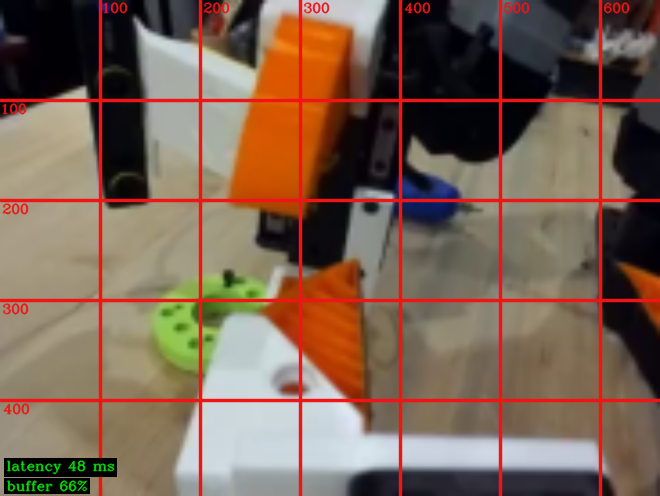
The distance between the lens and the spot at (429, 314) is 0.407 m.
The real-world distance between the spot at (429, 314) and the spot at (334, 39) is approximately 0.294 m.
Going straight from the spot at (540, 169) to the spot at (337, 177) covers 0.483 m.
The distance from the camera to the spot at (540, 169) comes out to 0.624 m.
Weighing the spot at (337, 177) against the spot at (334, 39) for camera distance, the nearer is the spot at (334, 39).
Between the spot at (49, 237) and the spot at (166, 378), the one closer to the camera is the spot at (166, 378).
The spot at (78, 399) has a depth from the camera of 0.333 m.
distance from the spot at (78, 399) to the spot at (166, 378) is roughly 0.052 m
